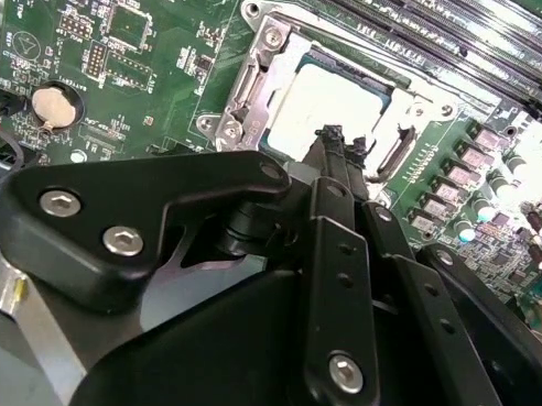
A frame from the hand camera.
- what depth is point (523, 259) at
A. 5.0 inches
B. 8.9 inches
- B
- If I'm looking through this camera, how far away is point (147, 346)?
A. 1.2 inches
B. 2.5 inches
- B
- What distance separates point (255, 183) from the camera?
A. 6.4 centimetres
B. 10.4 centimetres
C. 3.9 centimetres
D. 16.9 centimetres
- B
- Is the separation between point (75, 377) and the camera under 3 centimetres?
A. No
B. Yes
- A
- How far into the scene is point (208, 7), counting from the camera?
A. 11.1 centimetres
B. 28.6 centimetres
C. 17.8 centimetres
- C
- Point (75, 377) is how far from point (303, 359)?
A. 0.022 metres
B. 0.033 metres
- B
